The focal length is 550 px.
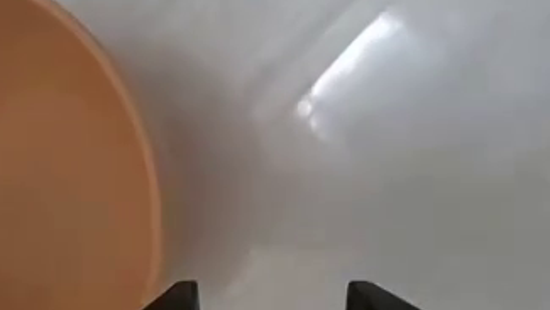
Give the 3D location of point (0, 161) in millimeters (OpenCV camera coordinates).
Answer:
(-124, 3, 238)

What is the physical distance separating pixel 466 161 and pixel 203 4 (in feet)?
0.400

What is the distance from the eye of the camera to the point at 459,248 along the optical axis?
208mm

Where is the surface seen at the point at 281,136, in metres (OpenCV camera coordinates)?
(0.002, -0.007, 0.226)

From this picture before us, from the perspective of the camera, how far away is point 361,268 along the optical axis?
21.8cm

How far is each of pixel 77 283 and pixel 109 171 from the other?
0.174 ft

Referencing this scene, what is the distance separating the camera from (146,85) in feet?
0.784

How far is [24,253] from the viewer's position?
23.9cm

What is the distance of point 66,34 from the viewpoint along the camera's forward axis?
19.6 cm

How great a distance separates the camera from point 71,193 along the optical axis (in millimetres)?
241

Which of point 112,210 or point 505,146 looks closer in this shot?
point 505,146

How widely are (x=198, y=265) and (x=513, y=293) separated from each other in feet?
0.403

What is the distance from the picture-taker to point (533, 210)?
0.662 ft

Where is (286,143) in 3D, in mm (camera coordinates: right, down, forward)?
(4, -4, 226)

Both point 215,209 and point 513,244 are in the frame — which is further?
point 215,209

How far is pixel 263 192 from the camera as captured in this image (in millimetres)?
227

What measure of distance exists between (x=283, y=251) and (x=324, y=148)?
4.5 cm

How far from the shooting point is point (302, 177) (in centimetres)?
22.4

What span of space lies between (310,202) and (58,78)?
0.116 metres

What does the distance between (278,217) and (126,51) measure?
3.87 inches
